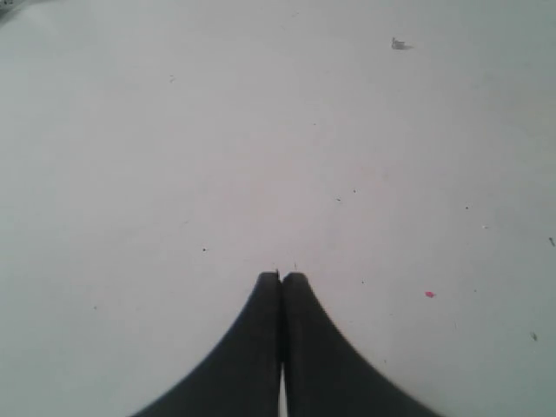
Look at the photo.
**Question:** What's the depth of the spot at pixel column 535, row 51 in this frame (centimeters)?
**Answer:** It's roughly 38.8 centimeters from the lens.

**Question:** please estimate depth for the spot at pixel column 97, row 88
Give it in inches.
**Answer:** I'd estimate 16.2 inches.

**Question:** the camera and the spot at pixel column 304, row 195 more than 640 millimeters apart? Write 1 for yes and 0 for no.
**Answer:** 0

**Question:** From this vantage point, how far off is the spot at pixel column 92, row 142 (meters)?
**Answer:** Maybe 0.353 meters.

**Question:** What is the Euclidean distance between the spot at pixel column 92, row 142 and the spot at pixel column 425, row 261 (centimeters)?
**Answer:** They're about 27.1 centimeters apart.

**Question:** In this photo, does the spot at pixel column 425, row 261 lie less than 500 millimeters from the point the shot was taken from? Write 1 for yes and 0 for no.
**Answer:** 1

